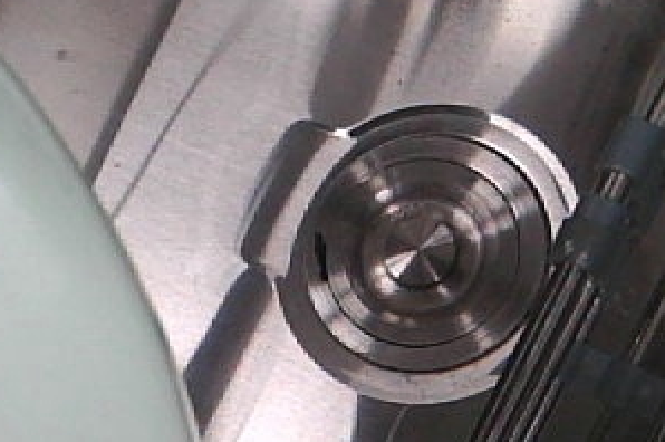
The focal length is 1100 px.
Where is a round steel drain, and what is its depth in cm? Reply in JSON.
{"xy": [409, 286], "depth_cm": 49.9}
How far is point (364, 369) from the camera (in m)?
0.497
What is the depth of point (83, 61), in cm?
56.3
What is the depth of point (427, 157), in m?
0.508
